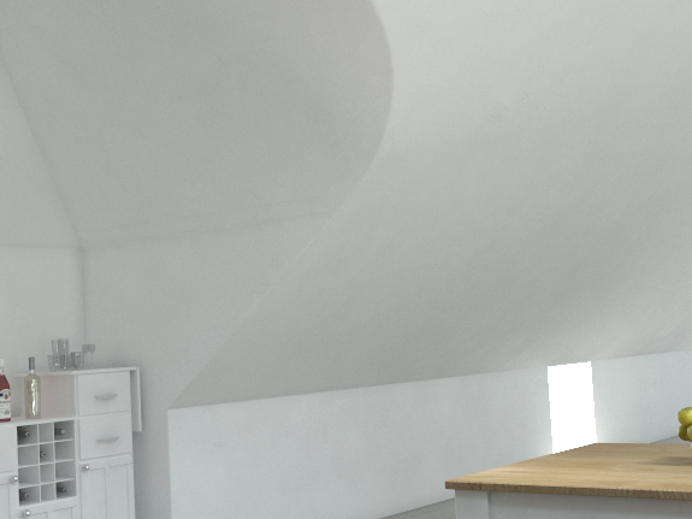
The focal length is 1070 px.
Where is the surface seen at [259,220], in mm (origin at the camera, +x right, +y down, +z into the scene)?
(-449, -200, 5568)

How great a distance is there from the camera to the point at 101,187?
5.88 m

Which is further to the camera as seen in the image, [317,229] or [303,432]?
[303,432]

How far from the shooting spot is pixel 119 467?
5.96m

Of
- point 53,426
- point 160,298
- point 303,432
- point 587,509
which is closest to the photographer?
point 587,509

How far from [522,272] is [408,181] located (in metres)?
2.12

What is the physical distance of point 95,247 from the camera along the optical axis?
6.42 m

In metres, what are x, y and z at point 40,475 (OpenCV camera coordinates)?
(-1.62, 1.14, 5.73)

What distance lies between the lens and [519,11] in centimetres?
469

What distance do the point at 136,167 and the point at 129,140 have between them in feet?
0.73

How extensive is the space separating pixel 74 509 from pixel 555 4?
3.55 m

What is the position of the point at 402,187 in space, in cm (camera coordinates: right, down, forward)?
(29, -37, 539)

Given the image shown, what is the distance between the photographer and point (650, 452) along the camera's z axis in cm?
359

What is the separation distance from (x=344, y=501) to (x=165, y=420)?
5.38 ft

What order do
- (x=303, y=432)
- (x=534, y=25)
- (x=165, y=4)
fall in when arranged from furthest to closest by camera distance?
(x=303, y=432), (x=534, y=25), (x=165, y=4)

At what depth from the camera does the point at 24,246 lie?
6.21 meters

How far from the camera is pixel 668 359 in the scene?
1147cm

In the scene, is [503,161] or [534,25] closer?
[534,25]

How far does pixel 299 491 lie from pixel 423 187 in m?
2.33

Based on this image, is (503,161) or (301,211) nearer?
(301,211)

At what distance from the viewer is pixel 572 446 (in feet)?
76.3

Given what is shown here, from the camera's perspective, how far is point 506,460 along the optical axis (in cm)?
870

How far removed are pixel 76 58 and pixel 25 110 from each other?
2.03 ft
